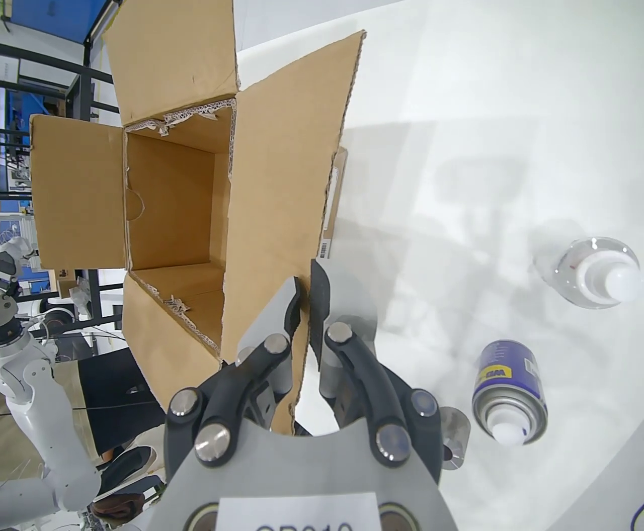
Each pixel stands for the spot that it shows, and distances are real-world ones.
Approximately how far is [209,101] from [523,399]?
0.33 metres

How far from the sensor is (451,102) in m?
0.22

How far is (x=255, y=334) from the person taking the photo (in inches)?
3.51

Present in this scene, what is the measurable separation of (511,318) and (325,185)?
0.22 metres

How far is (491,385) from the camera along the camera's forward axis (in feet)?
0.54

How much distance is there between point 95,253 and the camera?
36.4 cm

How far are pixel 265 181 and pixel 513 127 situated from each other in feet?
0.72

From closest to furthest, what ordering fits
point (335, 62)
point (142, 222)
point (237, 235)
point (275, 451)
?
point (275, 451) < point (335, 62) < point (237, 235) < point (142, 222)

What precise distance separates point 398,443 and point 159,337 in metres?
0.34

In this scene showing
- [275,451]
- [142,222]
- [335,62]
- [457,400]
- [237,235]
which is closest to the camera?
[275,451]

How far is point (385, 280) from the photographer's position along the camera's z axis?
289 mm

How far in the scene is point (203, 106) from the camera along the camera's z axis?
8.68 inches

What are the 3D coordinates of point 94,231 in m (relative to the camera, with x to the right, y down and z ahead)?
(-0.327, -0.051, 0.357)

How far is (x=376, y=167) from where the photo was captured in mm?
280

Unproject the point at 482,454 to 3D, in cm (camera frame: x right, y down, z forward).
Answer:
(17.9, 19.7, 23.9)

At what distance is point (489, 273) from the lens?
0.726ft

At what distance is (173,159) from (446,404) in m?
0.52

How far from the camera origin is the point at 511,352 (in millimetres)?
195

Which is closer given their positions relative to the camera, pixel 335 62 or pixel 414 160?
pixel 335 62

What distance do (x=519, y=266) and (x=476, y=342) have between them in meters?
0.08

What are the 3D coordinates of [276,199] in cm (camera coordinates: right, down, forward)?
(-2.3, -4.1, 15.5)

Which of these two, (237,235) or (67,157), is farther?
(67,157)

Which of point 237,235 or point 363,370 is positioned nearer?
point 363,370
